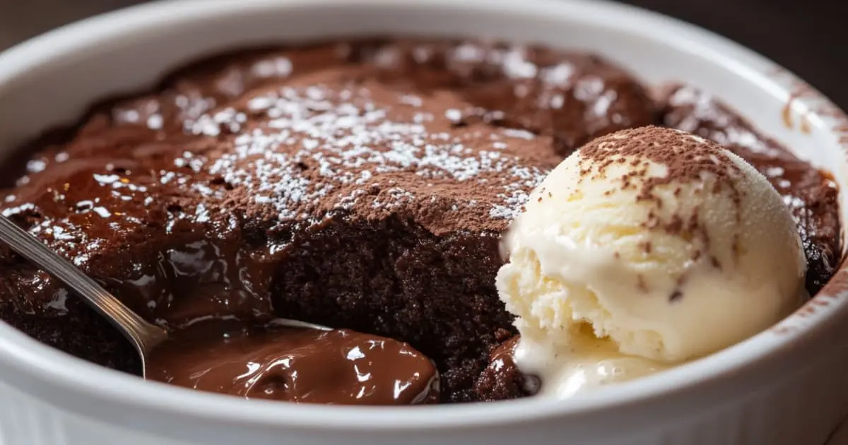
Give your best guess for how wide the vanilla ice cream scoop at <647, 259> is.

Looks like 5.1 centimeters.

